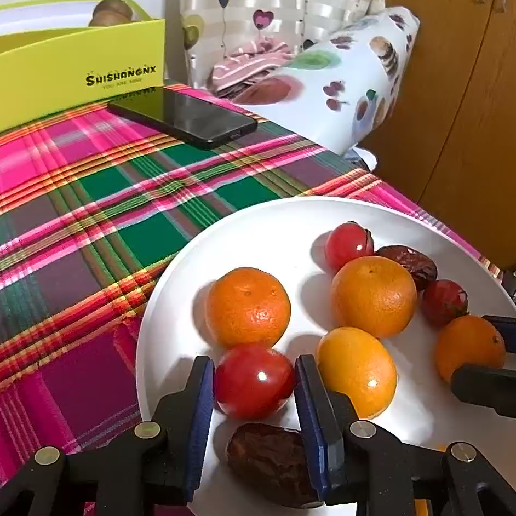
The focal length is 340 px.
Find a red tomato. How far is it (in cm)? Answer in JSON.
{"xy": [254, 380], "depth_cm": 10.8}
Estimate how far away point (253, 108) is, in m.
0.401
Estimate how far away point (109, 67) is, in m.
0.319
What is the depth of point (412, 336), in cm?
15.8
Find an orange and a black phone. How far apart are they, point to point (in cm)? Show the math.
Orange: pixel (246, 304), depth ≈ 12.7 cm
Black phone: pixel (197, 121), depth ≈ 28.4 cm
Offset across the image ≈ 16.1 cm
Depth offset = 28.4 - 12.7 = 15.7 cm
Straight-line distance = √(offset across the image² + depth offset²) = √(16.1² + 15.7²) = 22.5 cm
